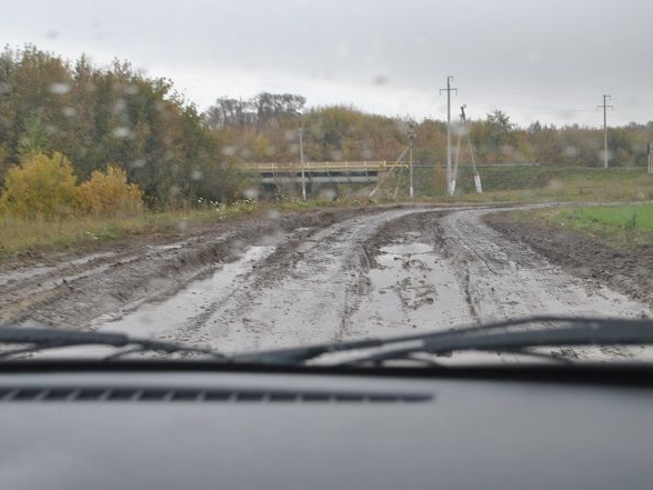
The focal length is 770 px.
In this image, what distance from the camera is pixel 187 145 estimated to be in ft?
150

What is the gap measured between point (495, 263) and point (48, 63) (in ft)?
133

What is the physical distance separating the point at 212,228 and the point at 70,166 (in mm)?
17776

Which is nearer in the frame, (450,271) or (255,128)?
(450,271)

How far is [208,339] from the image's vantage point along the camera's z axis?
7.48 meters

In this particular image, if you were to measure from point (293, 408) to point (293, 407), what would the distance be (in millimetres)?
12

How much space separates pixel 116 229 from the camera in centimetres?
1997

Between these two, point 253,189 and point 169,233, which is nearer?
point 169,233

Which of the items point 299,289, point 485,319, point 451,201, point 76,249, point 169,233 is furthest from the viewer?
point 451,201

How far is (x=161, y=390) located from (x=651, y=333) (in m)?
1.95

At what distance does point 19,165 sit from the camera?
41179 mm

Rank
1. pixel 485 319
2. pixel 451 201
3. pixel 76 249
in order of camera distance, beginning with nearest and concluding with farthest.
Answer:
pixel 485 319 → pixel 76 249 → pixel 451 201

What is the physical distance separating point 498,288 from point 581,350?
4.43 meters

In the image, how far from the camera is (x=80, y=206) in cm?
3303

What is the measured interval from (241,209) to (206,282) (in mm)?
20441

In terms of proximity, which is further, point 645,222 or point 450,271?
point 645,222

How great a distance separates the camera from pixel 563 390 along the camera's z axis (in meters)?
2.93

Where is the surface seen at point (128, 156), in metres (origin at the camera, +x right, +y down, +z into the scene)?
(-11.23, -5.03, 43.28)

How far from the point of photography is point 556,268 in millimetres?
12524

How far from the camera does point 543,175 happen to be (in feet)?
263

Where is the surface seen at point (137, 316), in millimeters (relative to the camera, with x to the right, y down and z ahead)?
(-2204, 827, 8891)

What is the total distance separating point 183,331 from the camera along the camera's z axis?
25.8 ft

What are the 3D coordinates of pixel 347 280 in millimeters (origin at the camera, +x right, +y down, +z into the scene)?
(304, 527, 11408)
